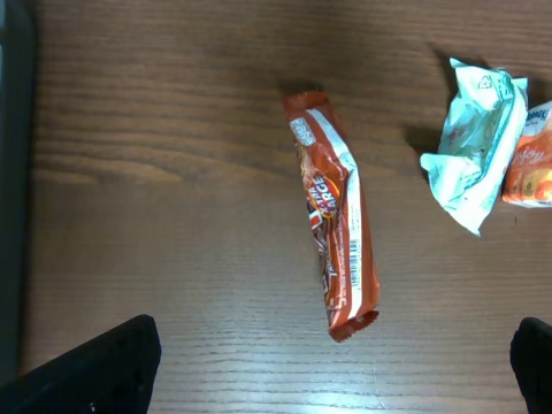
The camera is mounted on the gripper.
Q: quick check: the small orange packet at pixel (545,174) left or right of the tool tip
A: right
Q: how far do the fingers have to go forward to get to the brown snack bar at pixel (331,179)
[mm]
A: 169
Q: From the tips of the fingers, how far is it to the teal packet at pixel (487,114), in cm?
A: 21.8
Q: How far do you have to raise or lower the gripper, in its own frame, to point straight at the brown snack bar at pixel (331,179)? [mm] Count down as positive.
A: 24
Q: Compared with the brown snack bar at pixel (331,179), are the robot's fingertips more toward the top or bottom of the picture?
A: Bottom.
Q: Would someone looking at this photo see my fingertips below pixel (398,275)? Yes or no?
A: Yes.
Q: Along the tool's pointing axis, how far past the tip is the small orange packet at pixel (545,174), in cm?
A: 16.2
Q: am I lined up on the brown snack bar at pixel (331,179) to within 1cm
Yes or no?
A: No.
